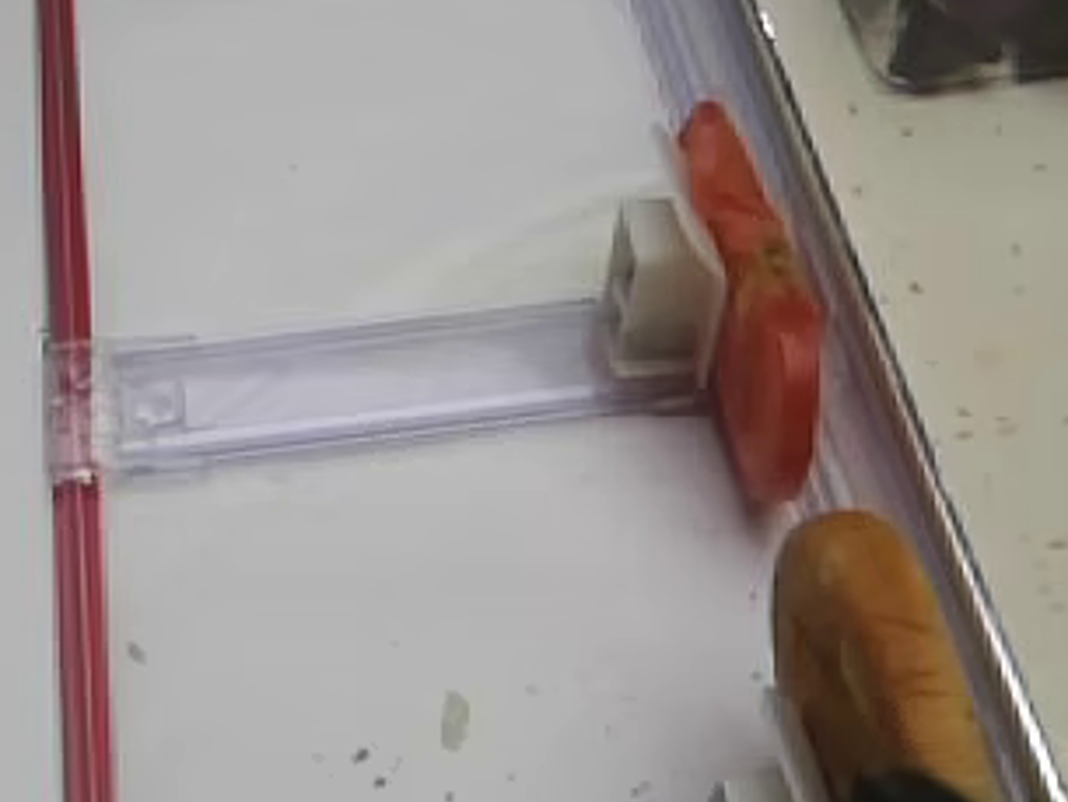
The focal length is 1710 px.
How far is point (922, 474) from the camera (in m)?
0.374
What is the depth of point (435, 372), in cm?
41.2
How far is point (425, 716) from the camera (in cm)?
36.2
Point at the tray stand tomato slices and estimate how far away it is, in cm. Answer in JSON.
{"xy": [754, 320], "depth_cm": 35.8}
